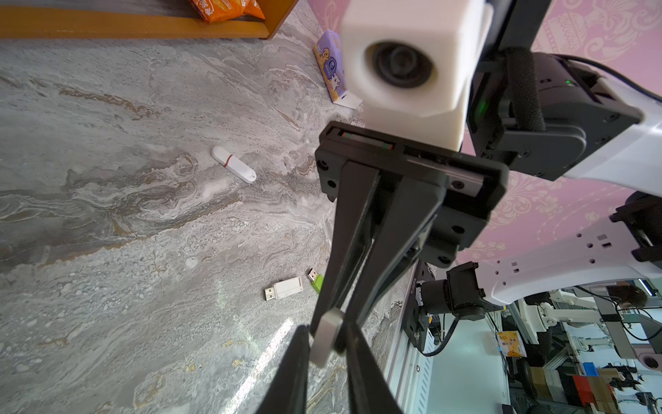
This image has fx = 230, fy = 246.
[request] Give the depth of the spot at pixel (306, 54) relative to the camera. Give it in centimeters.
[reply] 50.9 centimetres
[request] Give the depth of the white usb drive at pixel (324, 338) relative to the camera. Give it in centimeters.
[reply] 9.3 centimetres
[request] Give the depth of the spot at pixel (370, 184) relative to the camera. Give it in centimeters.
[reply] 11.5 centimetres
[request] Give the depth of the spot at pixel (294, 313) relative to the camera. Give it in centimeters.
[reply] 29.0 centimetres
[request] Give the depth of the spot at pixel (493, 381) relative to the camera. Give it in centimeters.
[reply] 67.8 centimetres
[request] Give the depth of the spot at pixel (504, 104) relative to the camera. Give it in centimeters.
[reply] 15.4 centimetres
